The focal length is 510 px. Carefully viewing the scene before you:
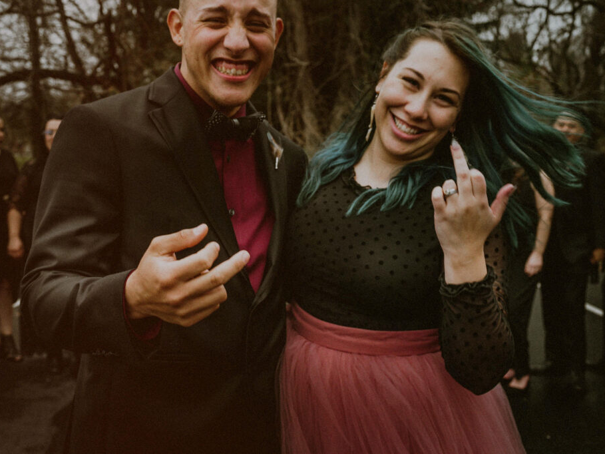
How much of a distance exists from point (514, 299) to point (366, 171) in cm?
241

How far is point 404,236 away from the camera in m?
1.60

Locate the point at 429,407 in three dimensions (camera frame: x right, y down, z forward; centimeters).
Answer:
(37, 53, 150)

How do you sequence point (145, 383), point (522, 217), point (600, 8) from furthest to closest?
point (600, 8)
point (522, 217)
point (145, 383)

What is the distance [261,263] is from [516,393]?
3.19 m

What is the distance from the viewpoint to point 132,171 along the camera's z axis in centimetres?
129

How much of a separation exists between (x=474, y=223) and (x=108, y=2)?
468 cm

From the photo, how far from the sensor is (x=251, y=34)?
1419 millimetres

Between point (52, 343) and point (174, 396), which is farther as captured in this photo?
point (174, 396)

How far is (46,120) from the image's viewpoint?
5295 mm

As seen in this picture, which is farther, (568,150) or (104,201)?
(568,150)

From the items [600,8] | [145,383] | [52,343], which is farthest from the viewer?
[600,8]

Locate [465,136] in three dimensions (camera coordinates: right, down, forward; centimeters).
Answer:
(58, -32, 181)

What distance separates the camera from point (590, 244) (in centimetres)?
404

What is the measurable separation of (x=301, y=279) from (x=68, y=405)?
108 inches

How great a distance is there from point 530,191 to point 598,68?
6861 mm

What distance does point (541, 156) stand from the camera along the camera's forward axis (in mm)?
1826

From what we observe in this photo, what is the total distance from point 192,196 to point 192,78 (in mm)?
368

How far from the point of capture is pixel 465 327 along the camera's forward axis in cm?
136

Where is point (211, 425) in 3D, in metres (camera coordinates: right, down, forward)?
(-0.25, 0.55, 1.40)

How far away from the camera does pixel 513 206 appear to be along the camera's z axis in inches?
66.1

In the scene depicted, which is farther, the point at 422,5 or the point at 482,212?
the point at 422,5

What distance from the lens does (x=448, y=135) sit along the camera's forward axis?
1.80 metres
